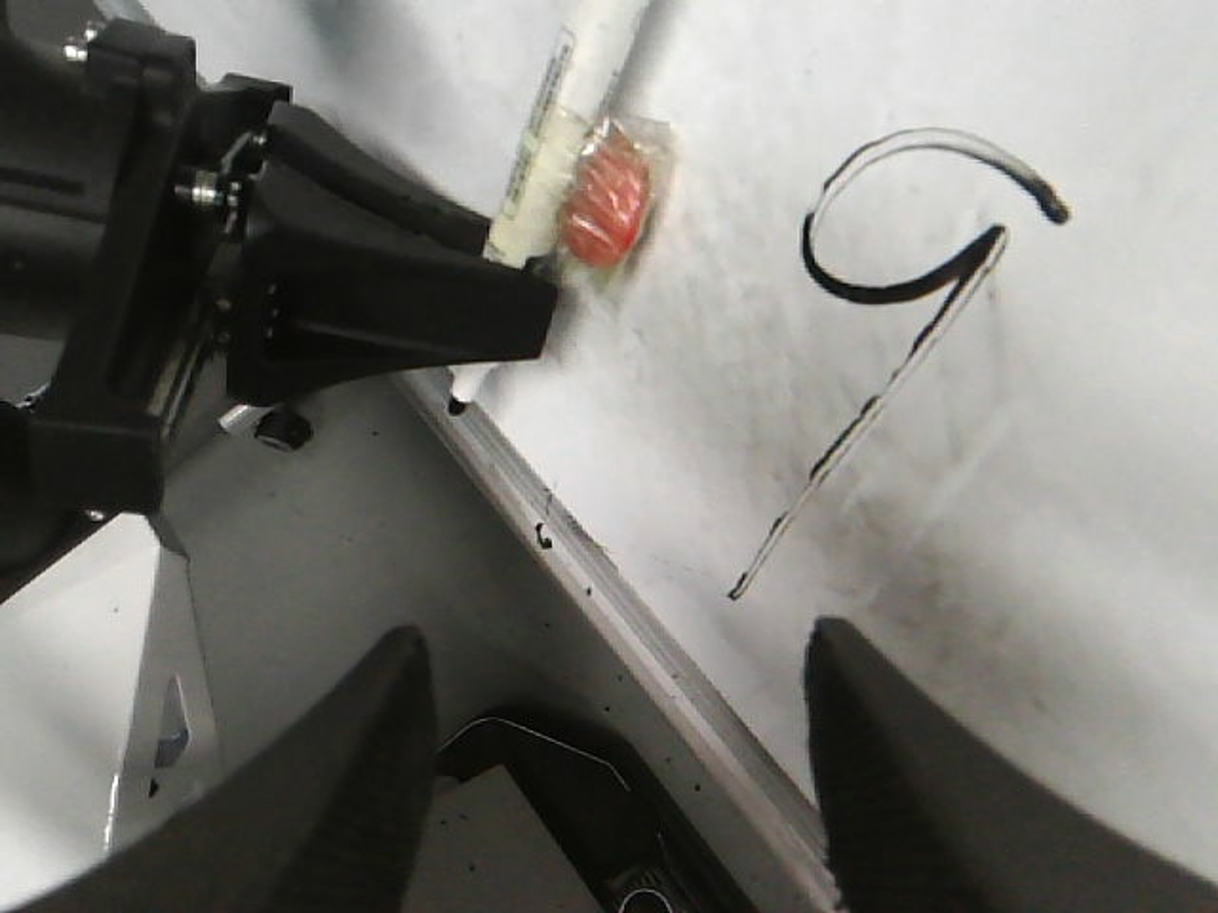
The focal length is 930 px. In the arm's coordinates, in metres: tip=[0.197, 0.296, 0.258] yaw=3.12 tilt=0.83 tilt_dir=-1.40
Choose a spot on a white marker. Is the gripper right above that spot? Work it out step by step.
White marker: pixel (598, 33)
Spot straight below the gripper: (737, 790)
Offset right in the picture: about -0.004 m
Offset up in the picture: about 0.139 m
Picture right, in the arm's axes = (cos(yaw), sin(yaw)) = (cos(3.12), sin(3.12)) = (-1.000, 0.022)
Picture up, in the arm's axes = (-sin(yaw), cos(yaw)) = (-0.022, -1.000)
Move = offset right * picture right + offset up * picture up = -0.004 * (-1.000, 0.022) + 0.139 * (-0.022, -1.000) = (0.001, -0.139) m
New position = tip + move = (0.197, 0.296) + (0.001, -0.139) = (0.198, 0.157) m
Distance to move = sqrt(0.001^2 + (-0.139)^2) = 0.139 m
Lined up (within 0.02 m)? 0.139 >= 0.02, so no
